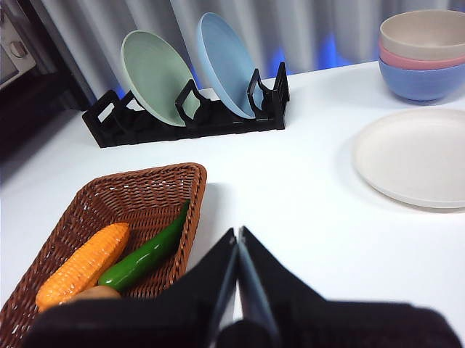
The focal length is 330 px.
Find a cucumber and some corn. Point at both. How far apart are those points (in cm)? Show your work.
Cucumber: pixel (143, 255), depth ≈ 38.2 cm
Corn: pixel (83, 264), depth ≈ 37.2 cm
Offset in the image plane ≈ 6.5 cm
Depth offset = 38.2 - 37.2 = 1.0 cm
Straight-line distance = √(offset in the image plane² + depth offset²) = √(6.5² + 1.0²) = 6.6 cm
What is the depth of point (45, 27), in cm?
78.8
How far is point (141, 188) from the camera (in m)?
0.487
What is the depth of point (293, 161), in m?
0.524
